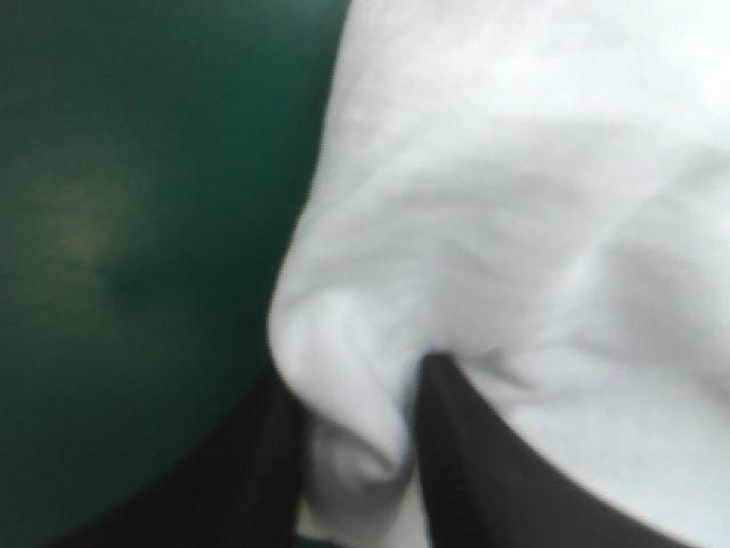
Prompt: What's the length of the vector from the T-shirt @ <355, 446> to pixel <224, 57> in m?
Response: 0.077 m

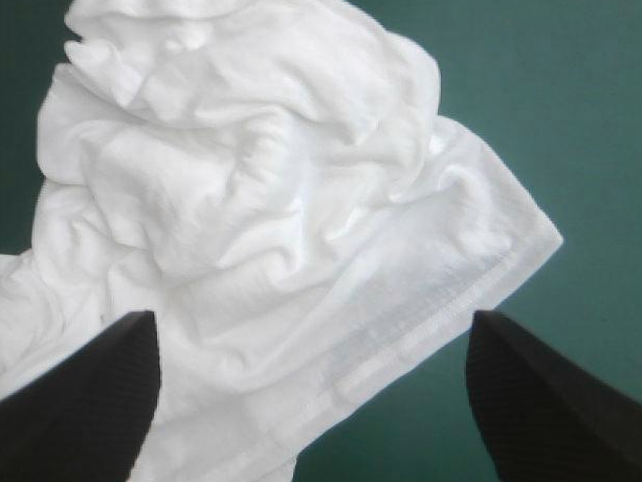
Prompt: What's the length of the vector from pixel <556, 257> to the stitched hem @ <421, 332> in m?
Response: 0.091 m

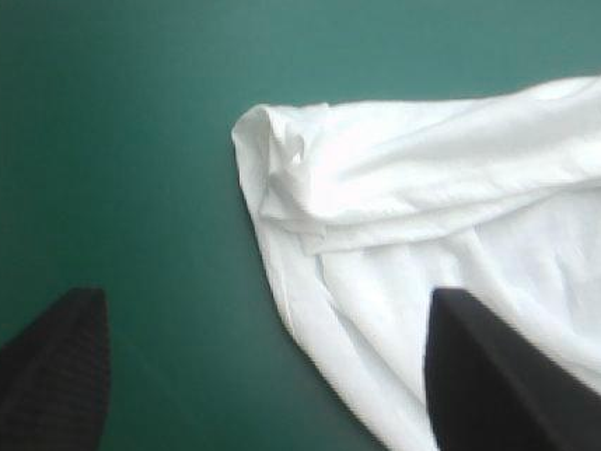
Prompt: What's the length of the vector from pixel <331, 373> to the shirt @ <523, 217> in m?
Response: 0.136 m

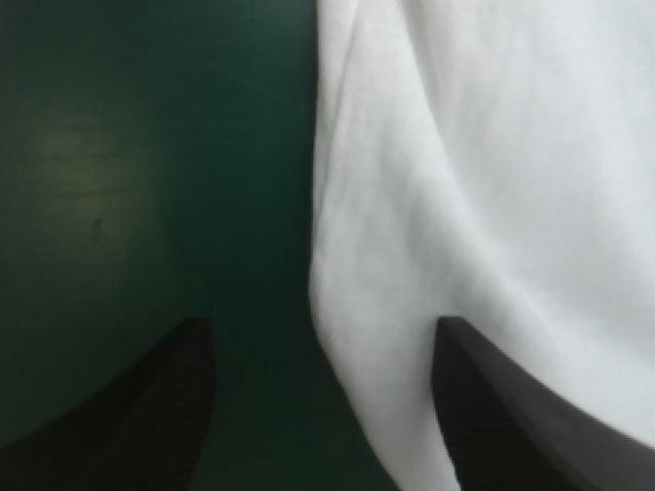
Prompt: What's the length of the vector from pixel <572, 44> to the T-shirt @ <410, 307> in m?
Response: 0.073 m

